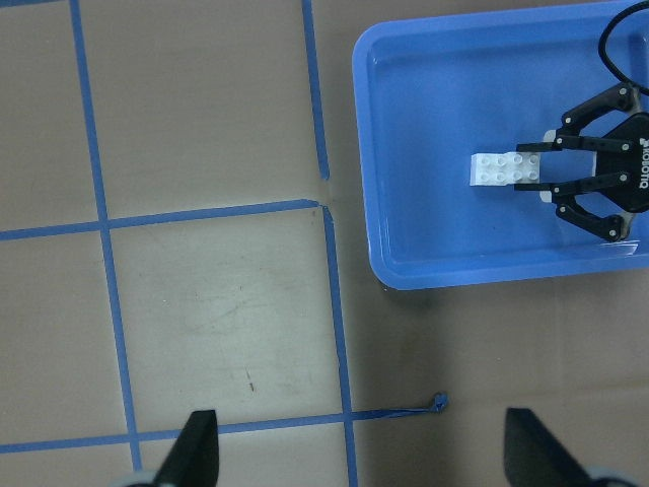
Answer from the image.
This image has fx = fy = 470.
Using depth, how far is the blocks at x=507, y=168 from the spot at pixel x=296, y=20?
267 millimetres

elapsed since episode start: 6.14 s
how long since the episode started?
6.14 s

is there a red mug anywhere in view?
no, no red mug

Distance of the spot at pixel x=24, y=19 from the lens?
490 millimetres

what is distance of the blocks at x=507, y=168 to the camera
479 millimetres

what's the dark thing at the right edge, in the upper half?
It's a black robotic gripper with two fingers.

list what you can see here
blue tray, white studded brick, black grippers, blue tape lines

